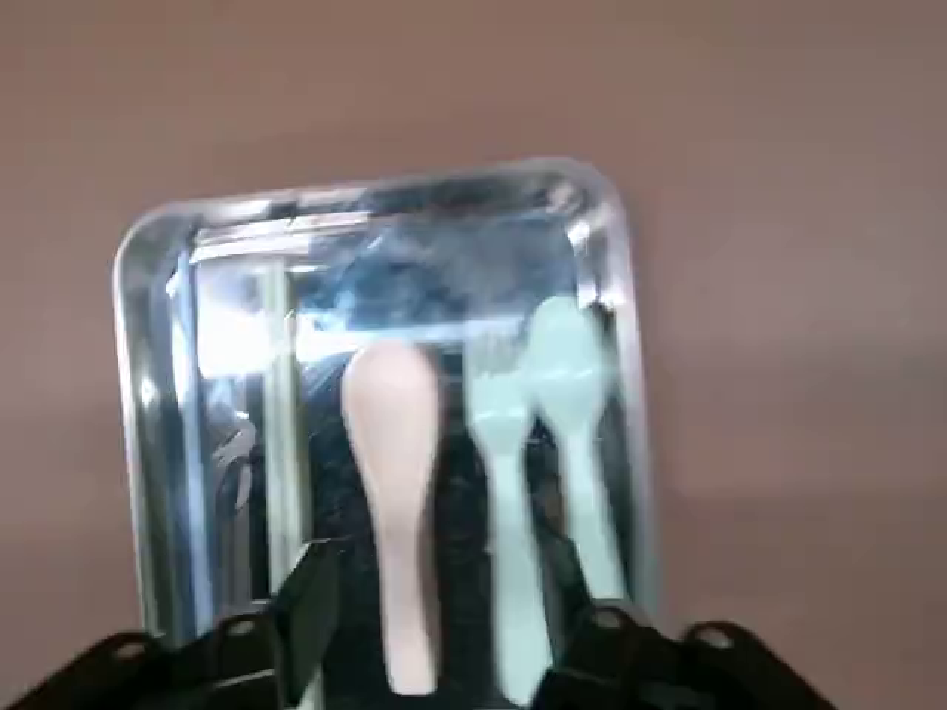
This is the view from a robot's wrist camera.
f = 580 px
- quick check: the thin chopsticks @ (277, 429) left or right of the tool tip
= left
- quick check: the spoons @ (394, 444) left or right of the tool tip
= left
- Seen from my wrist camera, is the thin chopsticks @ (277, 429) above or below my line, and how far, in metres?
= 0.013 up
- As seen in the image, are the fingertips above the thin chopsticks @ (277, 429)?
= no
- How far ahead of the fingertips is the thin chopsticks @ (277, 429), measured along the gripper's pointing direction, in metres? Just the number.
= 0.093
